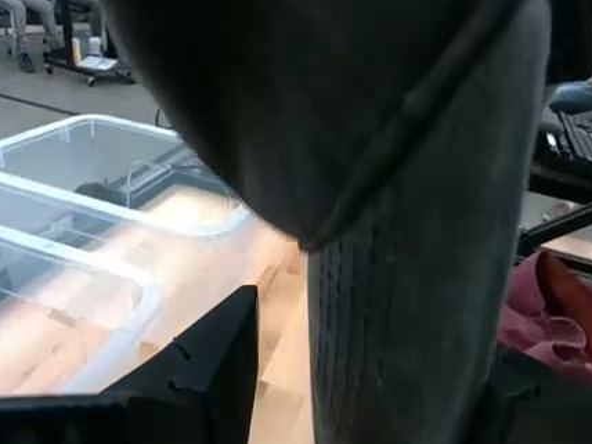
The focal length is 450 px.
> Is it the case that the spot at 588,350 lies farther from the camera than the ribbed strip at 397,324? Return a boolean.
True
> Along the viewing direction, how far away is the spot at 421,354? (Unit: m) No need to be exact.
0.07 m.
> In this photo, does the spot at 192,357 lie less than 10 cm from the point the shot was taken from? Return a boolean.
True
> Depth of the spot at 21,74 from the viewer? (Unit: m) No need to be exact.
4.28 m.
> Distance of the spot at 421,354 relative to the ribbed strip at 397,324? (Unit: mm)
6 mm.
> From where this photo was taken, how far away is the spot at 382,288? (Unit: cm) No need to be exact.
7 cm.
